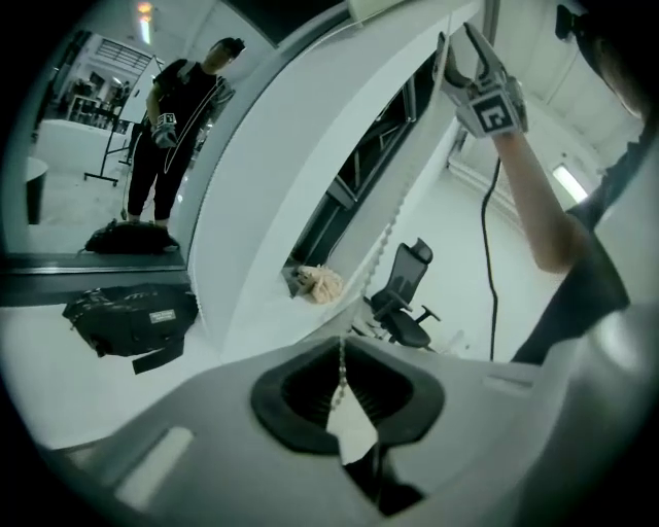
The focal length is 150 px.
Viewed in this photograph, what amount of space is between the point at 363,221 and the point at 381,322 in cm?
78.0

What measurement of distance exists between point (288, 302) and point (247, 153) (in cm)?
65.6

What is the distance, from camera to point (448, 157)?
5.154 ft

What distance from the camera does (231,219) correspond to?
0.298m

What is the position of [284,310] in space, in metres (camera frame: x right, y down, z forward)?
(-0.235, 0.238, 0.699)

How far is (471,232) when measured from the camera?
1849mm

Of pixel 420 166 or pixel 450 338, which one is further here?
pixel 450 338

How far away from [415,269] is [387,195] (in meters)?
0.802

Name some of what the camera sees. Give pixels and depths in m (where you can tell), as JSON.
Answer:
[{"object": "chain", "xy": [342, 356]}, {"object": "person", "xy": [181, 114]}, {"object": "office chair", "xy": [408, 292], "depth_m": 1.426}]

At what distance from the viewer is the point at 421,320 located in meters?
1.349

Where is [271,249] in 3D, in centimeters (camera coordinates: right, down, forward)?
(-11.9, -2.1, 28.2)

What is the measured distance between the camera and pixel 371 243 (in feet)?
3.228

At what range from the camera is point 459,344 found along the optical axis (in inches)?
74.75

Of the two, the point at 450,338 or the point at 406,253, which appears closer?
the point at 406,253

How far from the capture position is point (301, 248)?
1.176 m

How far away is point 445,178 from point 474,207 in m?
0.629

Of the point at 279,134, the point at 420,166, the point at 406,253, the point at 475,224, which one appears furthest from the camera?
the point at 475,224

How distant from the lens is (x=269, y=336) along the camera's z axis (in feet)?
1.963
